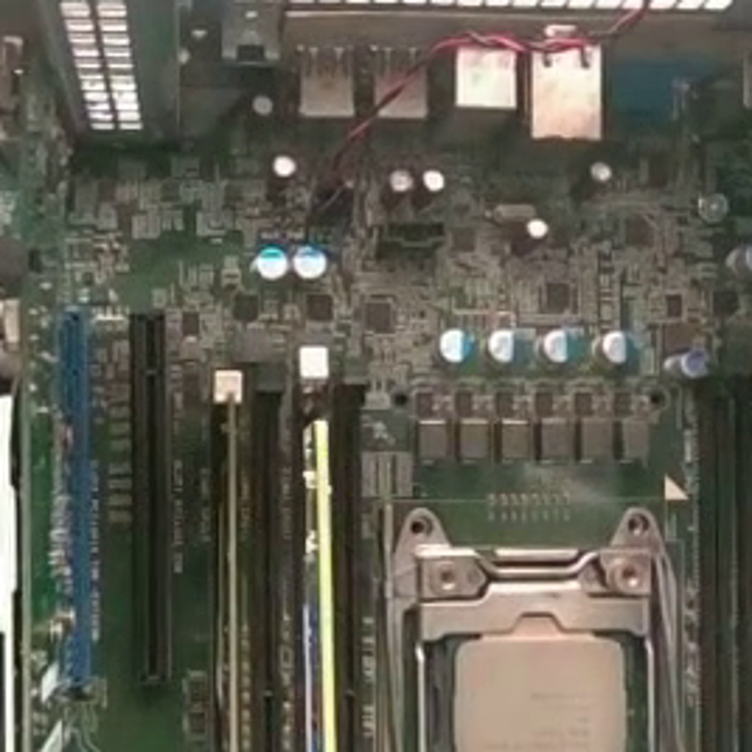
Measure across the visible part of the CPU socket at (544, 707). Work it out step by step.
True span ≈ 7.6 cm
Opposite edges: (382, 712), (682, 704)
Span in the image = √((682 - 382)² + (712 - 704)²) = 300 px
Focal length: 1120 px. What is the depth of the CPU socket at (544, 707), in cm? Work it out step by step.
Depth = focal length × true span / span in the image = 1120 × 7.6 / 300 = 28.4 cm
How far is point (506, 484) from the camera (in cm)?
28.2
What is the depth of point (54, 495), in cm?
23.7
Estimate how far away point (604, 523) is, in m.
0.284
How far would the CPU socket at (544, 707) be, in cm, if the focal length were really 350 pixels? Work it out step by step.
Depth = focal length × true span / span in the image = 350 × 7.6 / 300 = 8.9 cm
